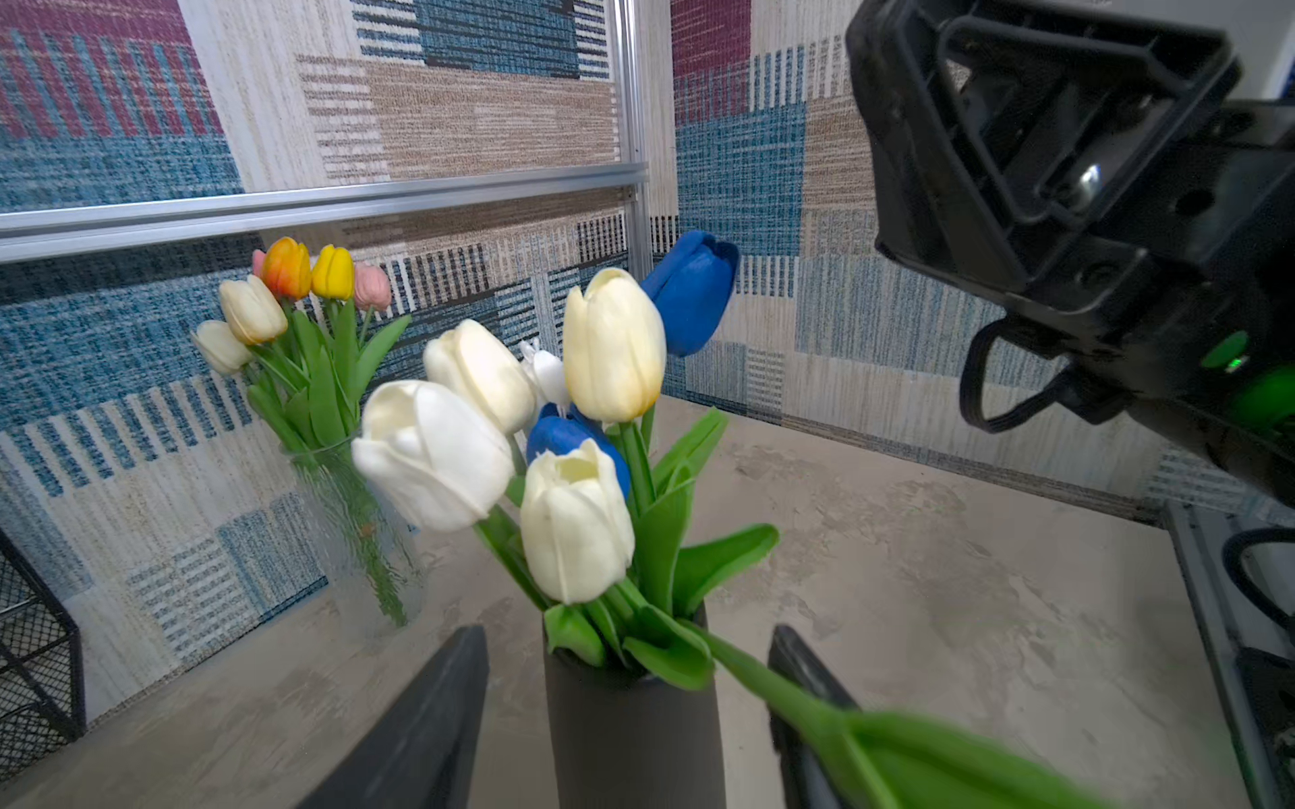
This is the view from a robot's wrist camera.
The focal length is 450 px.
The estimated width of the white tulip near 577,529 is 1.2 inches.
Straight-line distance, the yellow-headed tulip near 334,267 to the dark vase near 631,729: 15.6 inches.
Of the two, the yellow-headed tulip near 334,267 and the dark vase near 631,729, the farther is the yellow-headed tulip.
